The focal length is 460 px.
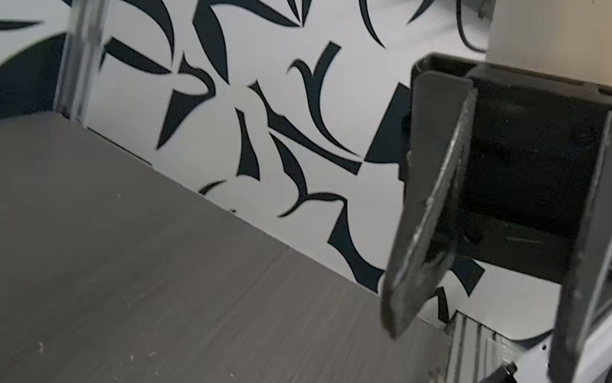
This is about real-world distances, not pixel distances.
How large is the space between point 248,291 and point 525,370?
37.6cm

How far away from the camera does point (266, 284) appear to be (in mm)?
680

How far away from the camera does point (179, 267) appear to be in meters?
0.66

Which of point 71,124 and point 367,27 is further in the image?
point 71,124

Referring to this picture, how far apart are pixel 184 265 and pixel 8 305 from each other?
17.5 centimetres

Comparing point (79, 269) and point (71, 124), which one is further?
point (71, 124)

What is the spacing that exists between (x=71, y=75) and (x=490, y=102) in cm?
85.8

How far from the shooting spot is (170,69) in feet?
2.77

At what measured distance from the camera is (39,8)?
80.2cm

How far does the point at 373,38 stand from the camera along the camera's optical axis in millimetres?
695

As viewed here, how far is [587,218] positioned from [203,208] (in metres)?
0.71

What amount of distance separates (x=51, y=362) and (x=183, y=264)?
18.9 cm

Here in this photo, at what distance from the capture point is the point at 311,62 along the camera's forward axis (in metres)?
0.74

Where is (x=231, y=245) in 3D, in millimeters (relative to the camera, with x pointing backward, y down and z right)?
(-727, 74, -95)

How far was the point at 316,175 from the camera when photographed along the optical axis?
2.613ft

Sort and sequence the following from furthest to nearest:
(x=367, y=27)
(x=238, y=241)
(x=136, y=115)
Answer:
(x=136, y=115) > (x=238, y=241) > (x=367, y=27)

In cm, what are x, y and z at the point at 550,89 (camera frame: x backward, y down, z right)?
(-13.9, -3.2, 8.1)

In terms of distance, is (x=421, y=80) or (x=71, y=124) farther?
(x=71, y=124)

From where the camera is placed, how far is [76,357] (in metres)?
0.51

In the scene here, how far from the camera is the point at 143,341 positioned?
547mm

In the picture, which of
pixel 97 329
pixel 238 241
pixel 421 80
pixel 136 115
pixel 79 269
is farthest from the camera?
pixel 136 115

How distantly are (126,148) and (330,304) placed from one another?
0.46 m

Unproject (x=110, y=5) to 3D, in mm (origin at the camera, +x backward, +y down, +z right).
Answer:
(-852, -272, -285)
